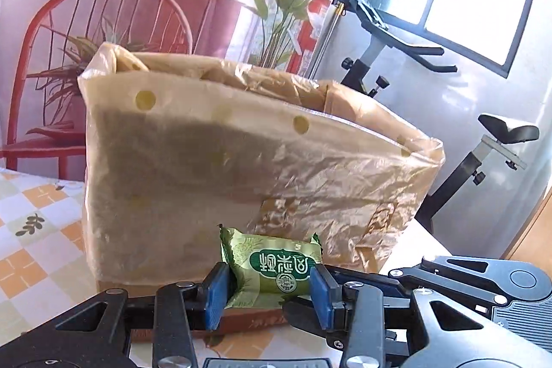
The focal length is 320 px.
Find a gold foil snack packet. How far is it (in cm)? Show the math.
Location: (270, 269)
Opposite edges: (269, 308), (271, 237)
Apparent size = sqrt((271 - 269)^2 + (308 - 237)^2) = 71 px
Actual size ≈ 3.5 cm
Distance = focal length * actual size / apparent size = 320 * 3.5 / 71 = 15.8 cm
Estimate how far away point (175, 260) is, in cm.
20.4
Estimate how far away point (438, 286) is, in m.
0.164
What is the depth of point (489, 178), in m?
1.103
